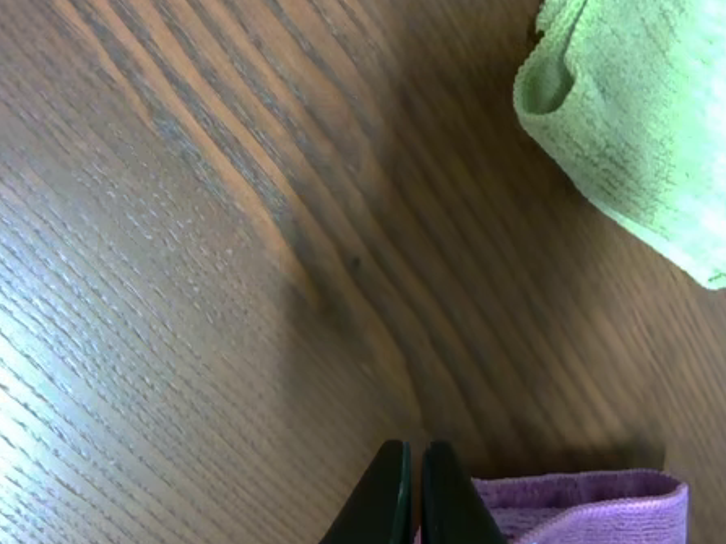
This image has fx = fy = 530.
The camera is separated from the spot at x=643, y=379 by 24 centimeters.
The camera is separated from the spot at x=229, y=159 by 17 centimeters.
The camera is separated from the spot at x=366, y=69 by 18 centimeters.
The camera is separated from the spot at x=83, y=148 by 16 centimeters.
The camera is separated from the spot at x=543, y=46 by 16 centimeters.
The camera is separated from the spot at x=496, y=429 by 21 centimeters.
